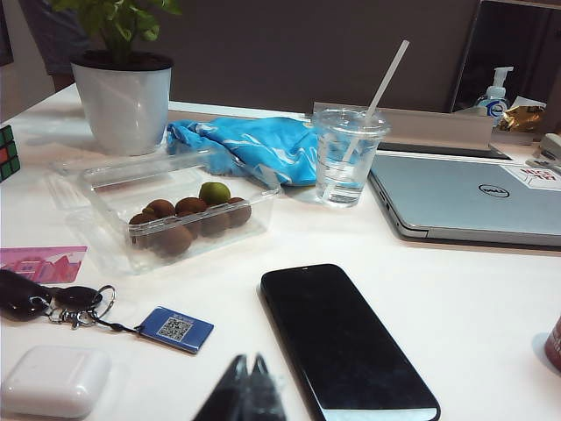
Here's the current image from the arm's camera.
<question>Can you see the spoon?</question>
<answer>no</answer>
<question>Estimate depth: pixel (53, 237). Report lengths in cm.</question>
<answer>39.0 cm</answer>
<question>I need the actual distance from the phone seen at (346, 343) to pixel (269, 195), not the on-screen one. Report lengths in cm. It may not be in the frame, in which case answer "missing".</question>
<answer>17.0 cm</answer>
